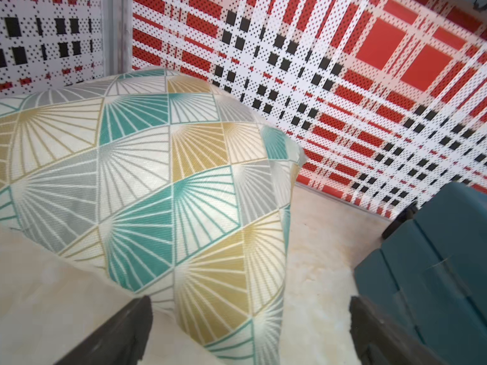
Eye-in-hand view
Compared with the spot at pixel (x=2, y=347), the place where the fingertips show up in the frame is higher.
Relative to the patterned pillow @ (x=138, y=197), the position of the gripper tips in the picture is lower.
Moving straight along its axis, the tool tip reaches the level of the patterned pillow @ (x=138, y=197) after 11.7 centimeters.
